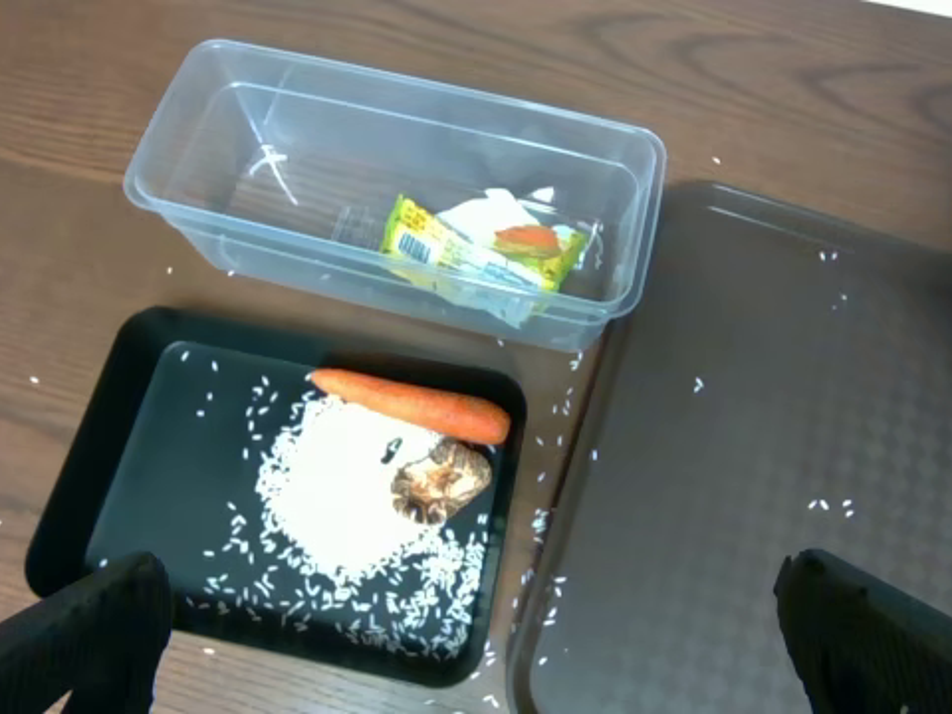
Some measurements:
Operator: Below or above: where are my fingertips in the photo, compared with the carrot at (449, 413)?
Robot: below
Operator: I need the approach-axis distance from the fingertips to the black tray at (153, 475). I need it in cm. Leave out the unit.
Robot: 27.2
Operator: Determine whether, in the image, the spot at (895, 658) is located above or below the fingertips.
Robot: below
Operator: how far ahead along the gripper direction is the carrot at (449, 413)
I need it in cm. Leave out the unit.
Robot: 28.3
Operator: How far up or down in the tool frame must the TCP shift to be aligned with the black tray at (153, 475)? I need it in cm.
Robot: 18.2 down
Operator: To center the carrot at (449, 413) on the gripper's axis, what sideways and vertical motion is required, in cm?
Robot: 1.9 to the left, 14.1 down
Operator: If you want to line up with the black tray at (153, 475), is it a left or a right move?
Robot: left
